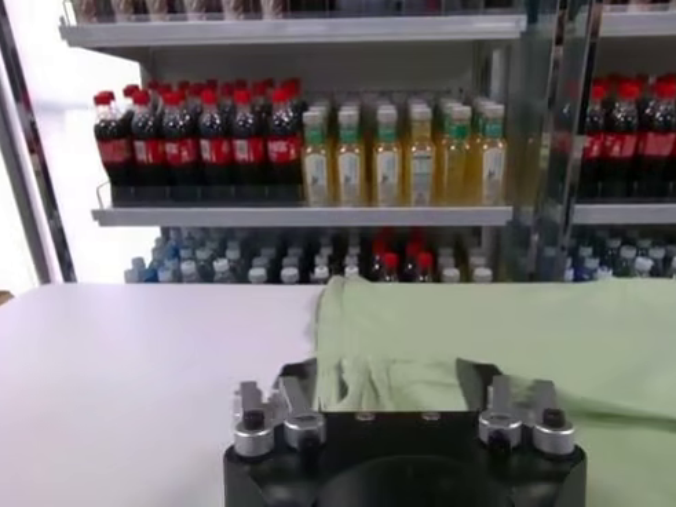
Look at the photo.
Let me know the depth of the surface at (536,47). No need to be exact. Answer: 81 cm
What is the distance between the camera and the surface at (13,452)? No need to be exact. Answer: 26 cm
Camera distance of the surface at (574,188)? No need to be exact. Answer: 80 cm
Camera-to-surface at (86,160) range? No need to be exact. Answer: 163 cm
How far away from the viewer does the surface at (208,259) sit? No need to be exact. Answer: 108 cm
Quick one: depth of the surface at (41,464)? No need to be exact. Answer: 25 cm
